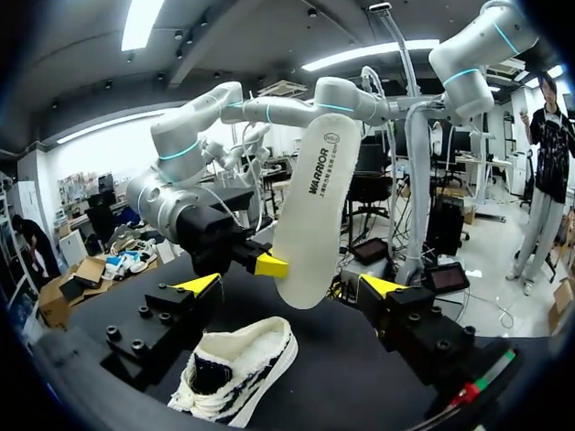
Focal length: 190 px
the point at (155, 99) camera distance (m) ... 2.882
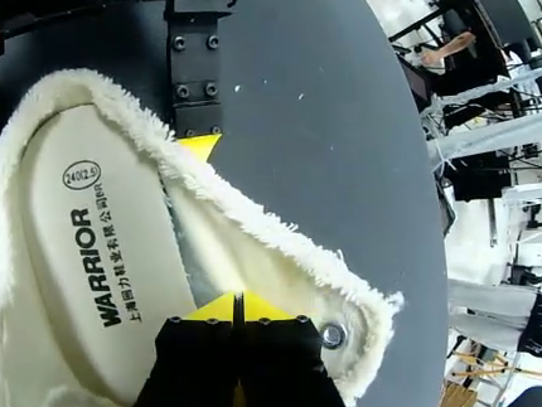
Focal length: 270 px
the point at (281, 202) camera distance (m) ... 0.154
